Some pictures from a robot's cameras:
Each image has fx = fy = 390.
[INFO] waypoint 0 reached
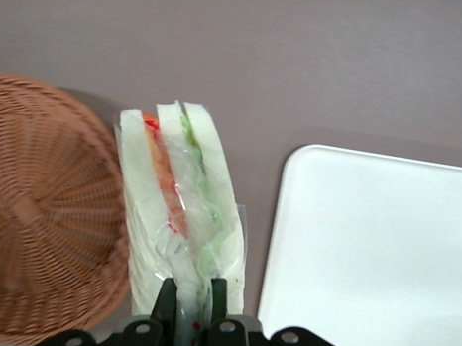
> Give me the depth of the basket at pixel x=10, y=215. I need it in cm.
I'd estimate 44.9 cm.
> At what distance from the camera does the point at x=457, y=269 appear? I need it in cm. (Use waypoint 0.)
Estimated at 43.6 cm.
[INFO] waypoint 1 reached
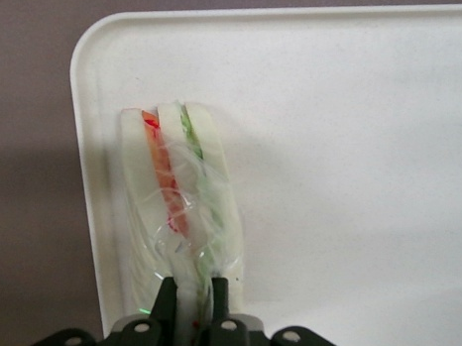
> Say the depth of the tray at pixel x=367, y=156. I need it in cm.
It's roughly 23.4 cm from the lens.
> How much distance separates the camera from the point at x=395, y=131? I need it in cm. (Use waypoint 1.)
It's 23.1 cm away.
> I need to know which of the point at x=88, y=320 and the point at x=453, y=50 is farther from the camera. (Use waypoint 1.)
The point at x=88, y=320 is further away.
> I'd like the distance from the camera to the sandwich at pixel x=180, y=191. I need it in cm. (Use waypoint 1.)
About 16.4 cm.
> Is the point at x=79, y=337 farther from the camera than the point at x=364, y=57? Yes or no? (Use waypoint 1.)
No
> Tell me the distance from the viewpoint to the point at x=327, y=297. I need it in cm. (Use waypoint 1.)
The point at x=327, y=297 sits about 25.5 cm away.
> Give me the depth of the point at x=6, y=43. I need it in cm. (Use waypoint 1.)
Its depth is about 21.9 cm.
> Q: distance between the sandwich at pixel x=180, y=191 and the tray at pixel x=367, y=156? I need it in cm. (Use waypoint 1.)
Around 12.8 cm, point to point.
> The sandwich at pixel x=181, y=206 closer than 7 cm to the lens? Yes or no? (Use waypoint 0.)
No
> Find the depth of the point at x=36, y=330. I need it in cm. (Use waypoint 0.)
Looks like 43.3 cm.
